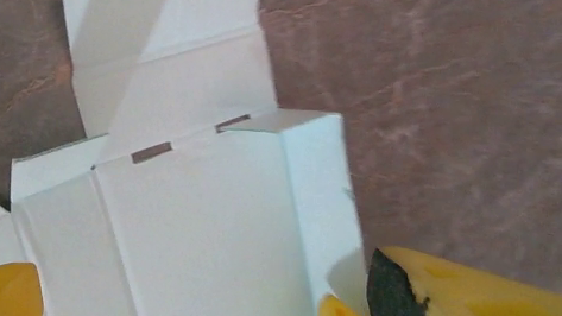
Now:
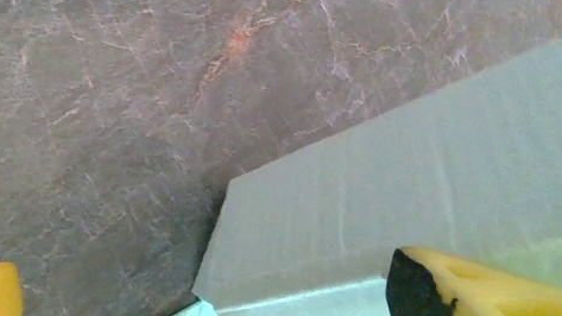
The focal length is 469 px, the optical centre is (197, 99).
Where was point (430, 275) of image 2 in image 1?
on the gripper
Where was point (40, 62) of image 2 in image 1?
out of view
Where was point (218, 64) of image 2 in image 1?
[41, 83]
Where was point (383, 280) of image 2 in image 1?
moved
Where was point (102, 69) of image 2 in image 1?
out of view
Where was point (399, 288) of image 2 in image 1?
on the gripper
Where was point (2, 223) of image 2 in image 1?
out of view
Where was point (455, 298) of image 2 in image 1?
on the gripper
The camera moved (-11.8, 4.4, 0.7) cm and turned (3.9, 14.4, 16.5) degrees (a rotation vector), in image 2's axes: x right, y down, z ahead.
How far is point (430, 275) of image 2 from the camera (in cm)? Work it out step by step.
Same point in image 1: it moves with the camera, so can't triangulate
Estimated depth ≈ 7.7 cm
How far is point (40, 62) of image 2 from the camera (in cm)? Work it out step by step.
Same point in image 1: out of view, so can't triangulate
Estimated depth ≈ 12.8 cm
